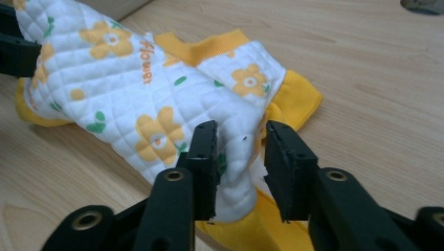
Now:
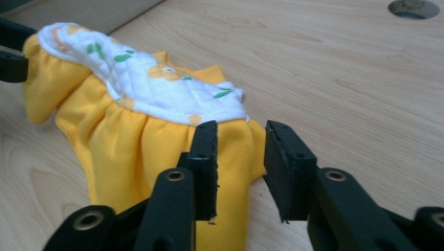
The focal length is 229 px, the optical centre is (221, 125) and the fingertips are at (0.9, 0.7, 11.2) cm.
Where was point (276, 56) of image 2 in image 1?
[286, 60]
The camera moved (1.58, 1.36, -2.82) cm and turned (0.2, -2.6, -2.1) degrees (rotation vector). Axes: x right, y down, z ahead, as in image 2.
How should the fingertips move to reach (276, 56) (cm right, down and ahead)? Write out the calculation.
Same point in image 1: (286, 60)
Lens distortion: small
Corrected for the turn = (286, 60) rotated by (-0.2, 2.6, 2.1) degrees = (300, 63)
Shift in x = 300 - 276 = 24 px
Pixels from centre = 300 - 221 = 79 px
Depth = (focal length * move right - pixels from centre * move ahead) / shift = (229 * 1.58 - 79 * (-2.82)) / 24 = (361.82 - (-222.78)) / 24 = 584.6 / 24 = 24.4 cm
Right of the camera = (x - centre x) * depth / focal length = (276 - 221) * 24.4 / 229 = 5.9 cm
Down from the camera = (y - centre y) * depth / focal length = (56 - 125) * 24.4 / 229 = -7.4 cm
Offset = (right, down, depth) - fingertips = (5.9, -7.4, 24.4) - (0.9, 0.7, 11.2) = (5.0, -8.1, 13.2) cm
Between the fingers? no
